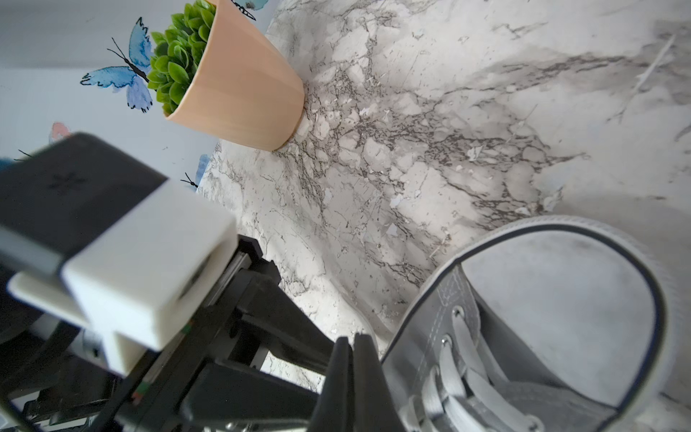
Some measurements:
Which would a lidar pulse from the camera bounce back from later: the green plant @ <181, 42> or the sneaker @ <533, 341>?
Options: the green plant | the sneaker
the green plant
Placing cropped thumbnails of the sneaker @ <533, 341> and the green plant @ <181, 42> side by side in their original left-to-right order, which would be at the right end, the green plant @ <181, 42> or the sneaker @ <533, 341>?
Options: the sneaker | the green plant
the sneaker
Which sideways nudge to the sneaker @ <533, 341> is the risky one with the green plant @ <181, 42> nearby, left or right from the camera's view?
Options: right | left
left
Would an on-camera flash light the green plant @ <181, 42> more strongly than the sneaker @ <533, 341>?
Options: yes | no
no
If the items were listed from top to bottom as they appear in the image, would the green plant @ <181, 42> come before the sneaker @ <533, 341>?
Options: yes | no
yes
